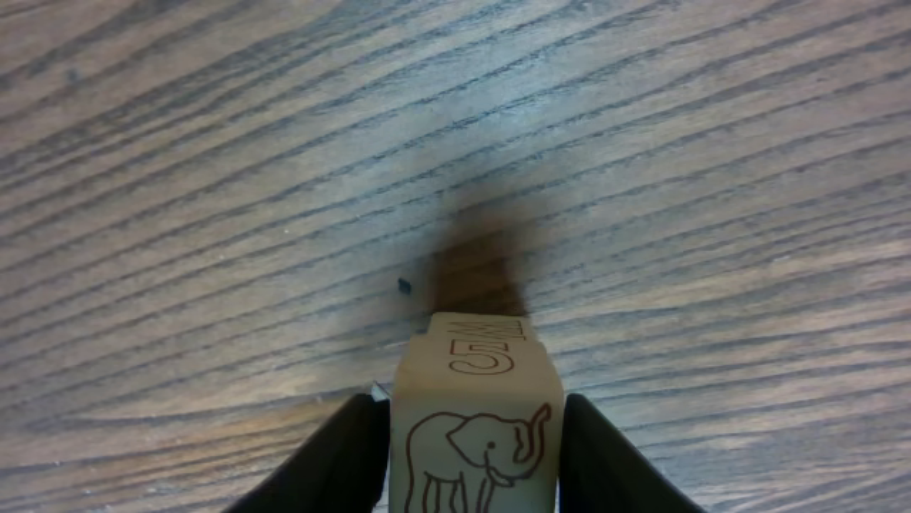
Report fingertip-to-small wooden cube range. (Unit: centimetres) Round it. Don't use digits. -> two centimetres
